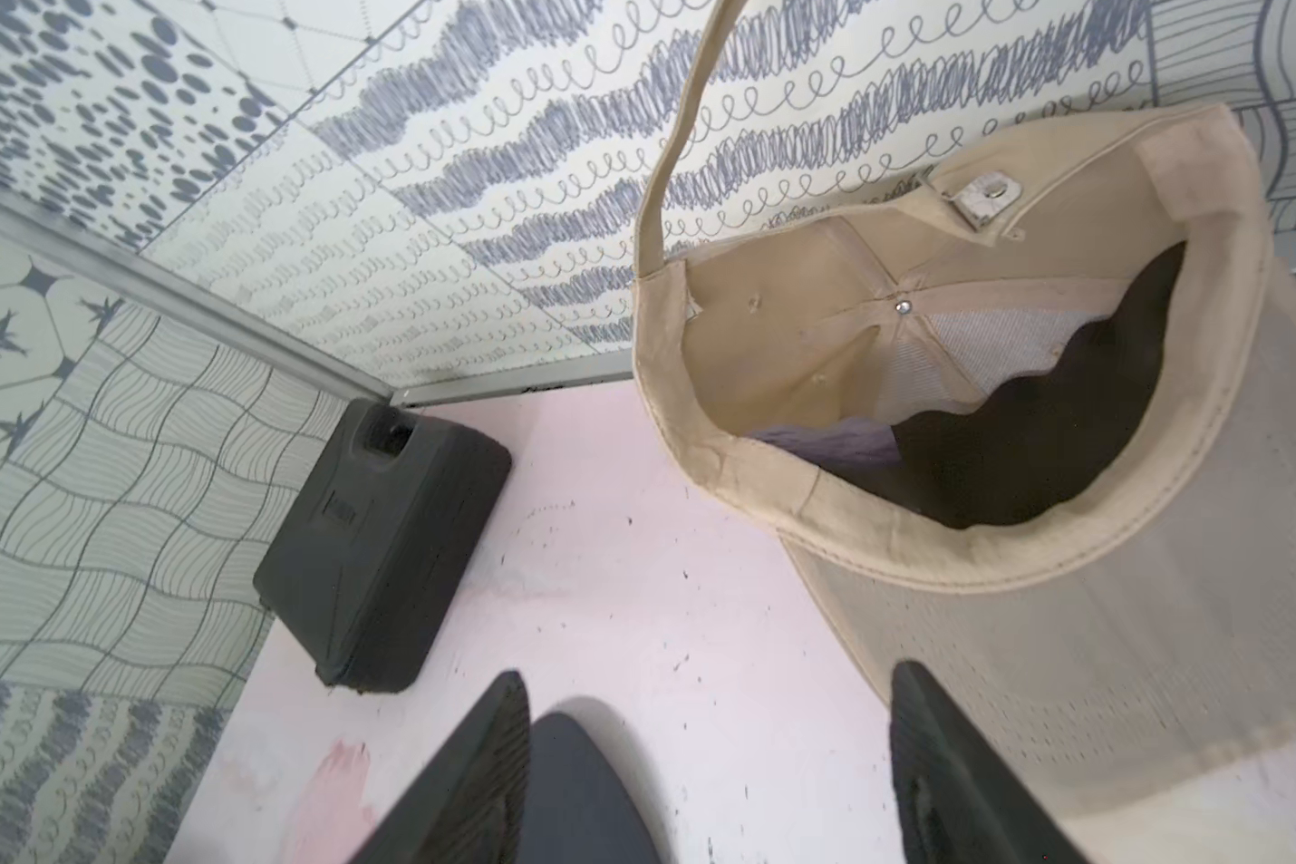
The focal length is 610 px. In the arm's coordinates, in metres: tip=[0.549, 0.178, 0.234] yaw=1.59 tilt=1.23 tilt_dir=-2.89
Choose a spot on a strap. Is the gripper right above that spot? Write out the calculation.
Strap: pixel (699, 78)
Spot straight below the gripper: (1010, 818)
Offset right in the picture ≈ -0.016 m
Offset up in the picture ≈ 0.228 m
Picture right, in the arm's axes = (cos(yaw), sin(yaw)) = (cos(1.59), sin(1.59)) = (-0.019, 1.000)
Picture up, in the arm's axes = (-sin(yaw), cos(yaw)) = (-1.000, -0.019)
Move = offset right × picture right + offset up × picture up = -0.016 × (-0.019, 1.000) + 0.228 × (-1.000, -0.019) = (-0.228, -0.020) m
Goal = tip + move = (0.549, 0.178) + (-0.228, -0.020) = (0.321, 0.158) m
Distance to move = √((-0.228)² + (-0.020)²) = 0.229 m
Lined up (within 0.02 m)? 0.229 ≥ 0.02, so no
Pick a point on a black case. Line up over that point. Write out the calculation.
Black case: pixel (385, 548)
Spot straight below the gripper: (1010, 818)
Offset right in the picture ≈ -0.377 m
Offset up in the picture ≈ 0.161 m
Picture right, in the arm's axes = (cos(yaw), sin(yaw)) = (cos(1.59), sin(1.59)) = (-0.019, 1.000)
Picture up, in the arm's axes = (-sin(yaw), cos(yaw)) = (-1.000, -0.019)
Move = offset right × picture right + offset up × picture up = -0.377 × (-0.019, 1.000) + 0.161 × (-1.000, -0.019) = (-0.154, -0.380) m
Goal = tip + move = (0.549, 0.178) + (-0.154, -0.380) = (0.395, -0.202) m
Distance to move = √((-0.154)² + (-0.380)²) = 0.410 m
Already lined up (within 0.02 m)? 0.410 ≥ 0.02, so no
